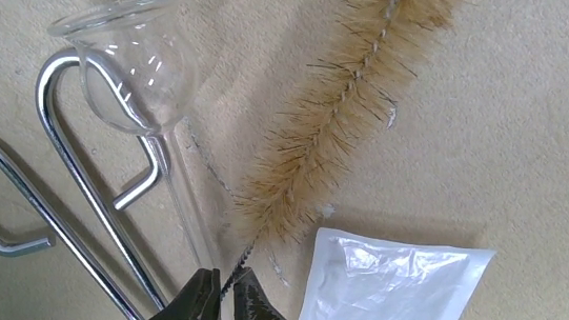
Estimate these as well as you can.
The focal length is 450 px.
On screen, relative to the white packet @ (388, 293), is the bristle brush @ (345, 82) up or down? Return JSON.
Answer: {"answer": "up"}
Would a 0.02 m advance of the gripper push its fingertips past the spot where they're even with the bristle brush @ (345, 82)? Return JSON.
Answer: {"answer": false}
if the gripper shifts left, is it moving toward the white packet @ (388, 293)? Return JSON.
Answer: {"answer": false}
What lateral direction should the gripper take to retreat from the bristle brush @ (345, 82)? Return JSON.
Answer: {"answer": "left"}
